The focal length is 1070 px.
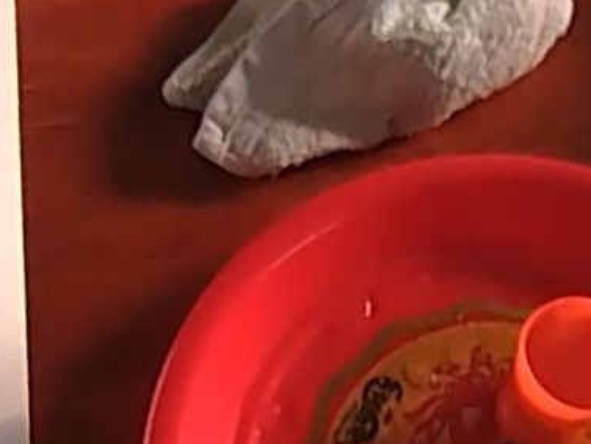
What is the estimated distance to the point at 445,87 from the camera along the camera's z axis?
45.6 centimetres

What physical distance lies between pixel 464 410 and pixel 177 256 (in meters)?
0.129

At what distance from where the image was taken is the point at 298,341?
420 mm

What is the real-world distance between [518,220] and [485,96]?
0.228ft

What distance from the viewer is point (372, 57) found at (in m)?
0.451

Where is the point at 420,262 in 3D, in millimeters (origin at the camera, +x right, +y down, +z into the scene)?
(49, 17, 435)

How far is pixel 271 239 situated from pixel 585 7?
7.45 inches

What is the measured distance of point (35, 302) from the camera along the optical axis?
1.416ft

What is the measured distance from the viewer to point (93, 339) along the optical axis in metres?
0.420

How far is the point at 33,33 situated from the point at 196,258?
0.453 feet

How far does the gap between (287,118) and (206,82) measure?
3.8 cm

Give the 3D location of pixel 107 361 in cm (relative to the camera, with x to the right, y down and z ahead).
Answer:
(-7.5, 5.5, 41.5)

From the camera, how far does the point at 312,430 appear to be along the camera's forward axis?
410 mm

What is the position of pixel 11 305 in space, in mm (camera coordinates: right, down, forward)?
(-275, 80, 1011)

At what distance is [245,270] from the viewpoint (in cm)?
41.6

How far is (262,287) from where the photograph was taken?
41.8 cm

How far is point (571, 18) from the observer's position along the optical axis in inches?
19.46
